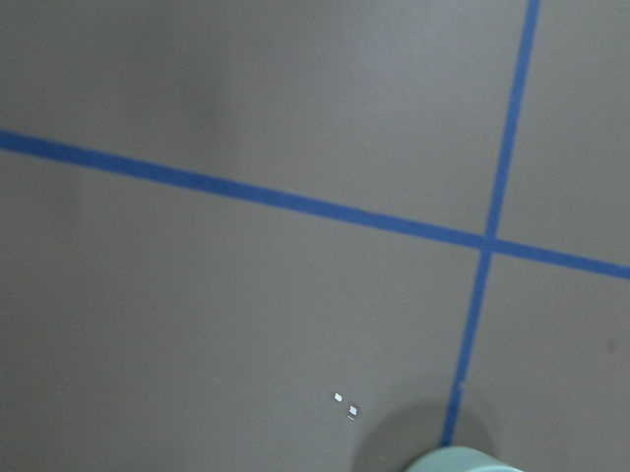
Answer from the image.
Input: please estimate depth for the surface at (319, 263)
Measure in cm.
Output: ~29.4 centimeters
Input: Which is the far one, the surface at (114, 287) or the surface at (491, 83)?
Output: the surface at (491, 83)
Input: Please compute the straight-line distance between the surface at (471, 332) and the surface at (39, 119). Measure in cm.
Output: ~30.4 centimeters
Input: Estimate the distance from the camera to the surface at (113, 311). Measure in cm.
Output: ~26.7 centimeters
